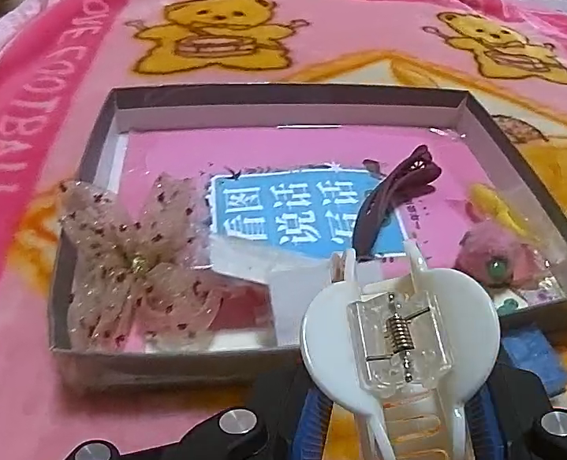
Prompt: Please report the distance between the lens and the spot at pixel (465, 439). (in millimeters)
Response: 88 mm

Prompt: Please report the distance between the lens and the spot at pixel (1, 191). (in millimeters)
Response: 318 mm

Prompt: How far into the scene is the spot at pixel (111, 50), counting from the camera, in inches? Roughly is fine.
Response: 18 in

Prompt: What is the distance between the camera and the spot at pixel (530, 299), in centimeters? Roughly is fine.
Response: 28 cm

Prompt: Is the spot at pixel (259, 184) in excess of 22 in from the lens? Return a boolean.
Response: false

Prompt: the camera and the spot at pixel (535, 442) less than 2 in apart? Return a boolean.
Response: false

